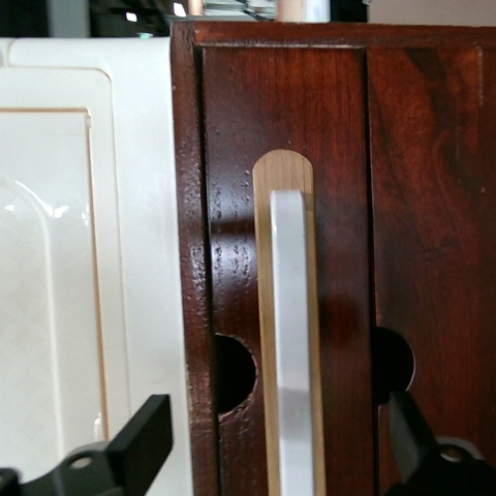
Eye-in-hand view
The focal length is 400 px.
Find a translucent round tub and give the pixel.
The camera can't see the translucent round tub from here.

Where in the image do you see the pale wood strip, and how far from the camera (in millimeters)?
[266, 310], 198mm

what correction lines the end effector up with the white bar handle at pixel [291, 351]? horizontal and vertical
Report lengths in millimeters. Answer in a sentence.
The move is 6mm to the right and 9mm up.

